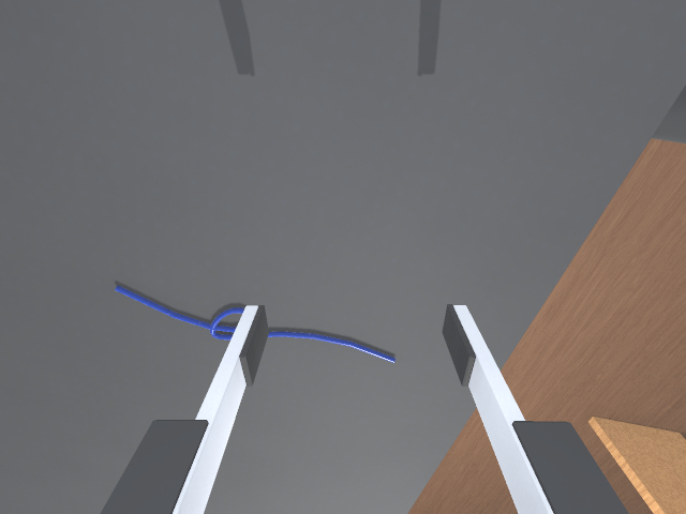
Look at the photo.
For point 464,301 versus point 43,509, the deeper object is point 43,509.
The Euclidean distance from point 192,299 to point 464,301 measures 20 cm.
Relative to the camera, point 192,299 sits at a depth of 24 cm.
Looking through the camera, point 576,333 is about 127 cm away.
Measured in 3D, the distance from point 313,431 to point 585,439 is 192 cm.
The depth at point 585,439 is 157 cm.
